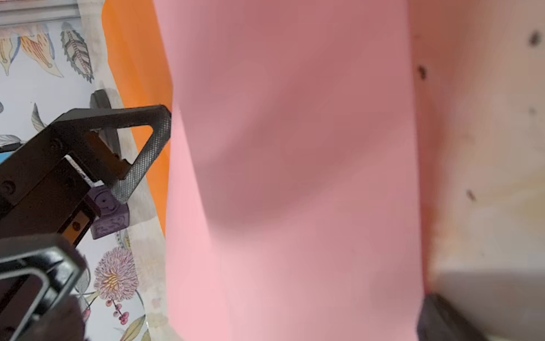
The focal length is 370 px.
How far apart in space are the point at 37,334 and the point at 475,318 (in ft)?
0.318

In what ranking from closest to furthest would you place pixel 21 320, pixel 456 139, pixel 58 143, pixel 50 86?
pixel 456 139 < pixel 21 320 < pixel 58 143 < pixel 50 86

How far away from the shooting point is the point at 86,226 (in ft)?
0.745

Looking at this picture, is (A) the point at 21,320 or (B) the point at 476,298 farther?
(A) the point at 21,320

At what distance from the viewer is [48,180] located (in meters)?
0.206

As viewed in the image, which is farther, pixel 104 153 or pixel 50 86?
pixel 50 86

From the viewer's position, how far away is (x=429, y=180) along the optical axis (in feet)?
0.302

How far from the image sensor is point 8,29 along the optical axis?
0.558 meters

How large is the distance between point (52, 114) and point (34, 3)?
0.172 metres

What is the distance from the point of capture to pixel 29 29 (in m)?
0.574

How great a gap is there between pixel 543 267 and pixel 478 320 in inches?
0.85

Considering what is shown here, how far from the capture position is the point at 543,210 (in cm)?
7.4

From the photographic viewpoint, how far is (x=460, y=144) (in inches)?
3.26

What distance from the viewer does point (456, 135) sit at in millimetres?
83

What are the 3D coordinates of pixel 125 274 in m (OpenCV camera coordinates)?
(-0.270, 0.173, 0.695)

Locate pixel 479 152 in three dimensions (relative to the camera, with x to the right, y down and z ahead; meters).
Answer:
(0.043, -0.004, 0.080)

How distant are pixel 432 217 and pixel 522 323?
0.080 feet

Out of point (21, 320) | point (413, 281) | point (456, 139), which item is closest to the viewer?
point (456, 139)

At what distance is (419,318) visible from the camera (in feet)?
0.353

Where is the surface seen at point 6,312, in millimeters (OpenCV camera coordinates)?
(-105, 51, 149)

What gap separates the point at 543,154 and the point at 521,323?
0.035m

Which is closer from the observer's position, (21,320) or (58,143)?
(21,320)

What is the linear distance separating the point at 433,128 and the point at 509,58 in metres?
0.021
